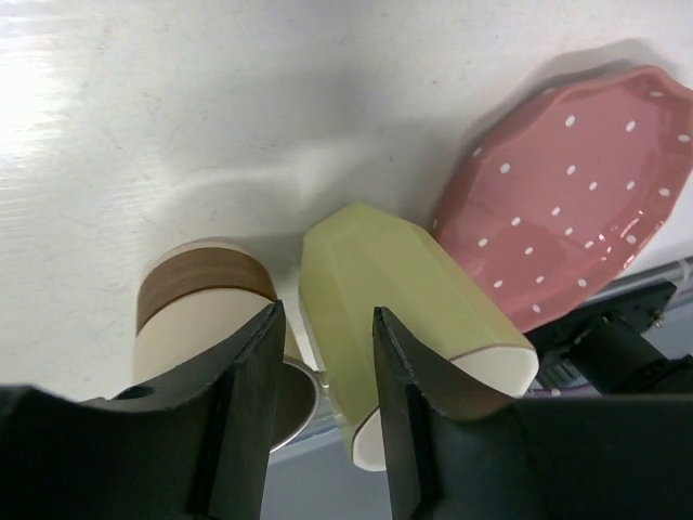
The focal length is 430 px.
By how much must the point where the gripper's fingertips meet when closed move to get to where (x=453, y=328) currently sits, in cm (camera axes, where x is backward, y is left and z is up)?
(-0.1, -4.4, -0.6)

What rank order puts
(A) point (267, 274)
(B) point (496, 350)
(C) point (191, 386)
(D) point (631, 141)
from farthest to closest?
(D) point (631, 141)
(A) point (267, 274)
(B) point (496, 350)
(C) point (191, 386)

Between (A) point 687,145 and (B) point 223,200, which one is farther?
(A) point 687,145

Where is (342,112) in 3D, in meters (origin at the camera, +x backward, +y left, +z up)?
(-0.196, 0.001, 0.070)

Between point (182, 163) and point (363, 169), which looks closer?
point (182, 163)

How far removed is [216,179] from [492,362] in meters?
0.141

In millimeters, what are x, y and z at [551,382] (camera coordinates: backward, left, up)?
(-453, -223, -129)

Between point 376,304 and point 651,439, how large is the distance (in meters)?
0.133

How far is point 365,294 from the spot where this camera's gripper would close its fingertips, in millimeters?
25

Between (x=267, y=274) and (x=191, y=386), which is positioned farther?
(x=267, y=274)

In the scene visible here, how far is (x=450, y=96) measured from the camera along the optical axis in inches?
8.33

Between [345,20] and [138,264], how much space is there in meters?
0.147

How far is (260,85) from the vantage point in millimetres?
176

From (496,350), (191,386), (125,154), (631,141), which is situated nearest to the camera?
(191,386)

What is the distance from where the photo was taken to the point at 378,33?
0.591ft

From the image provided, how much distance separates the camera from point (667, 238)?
1.229 feet

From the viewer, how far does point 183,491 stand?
0.209 feet

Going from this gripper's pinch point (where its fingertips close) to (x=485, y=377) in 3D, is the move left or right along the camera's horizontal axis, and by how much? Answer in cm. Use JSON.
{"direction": "right", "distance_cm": 5.9}

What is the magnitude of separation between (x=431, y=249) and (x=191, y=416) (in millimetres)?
145

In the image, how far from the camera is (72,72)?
0.496 feet

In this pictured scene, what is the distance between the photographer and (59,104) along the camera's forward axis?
0.156m

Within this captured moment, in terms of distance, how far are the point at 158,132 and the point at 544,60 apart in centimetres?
19.2

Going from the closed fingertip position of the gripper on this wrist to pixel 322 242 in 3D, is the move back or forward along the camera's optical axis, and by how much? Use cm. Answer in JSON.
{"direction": "forward", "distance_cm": 5.4}

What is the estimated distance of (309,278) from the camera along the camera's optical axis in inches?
7.98

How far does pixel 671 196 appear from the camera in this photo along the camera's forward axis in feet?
0.971

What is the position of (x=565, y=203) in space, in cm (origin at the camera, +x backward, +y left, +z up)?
(-28.0, -14.7, 4.0)

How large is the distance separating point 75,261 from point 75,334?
0.155 ft
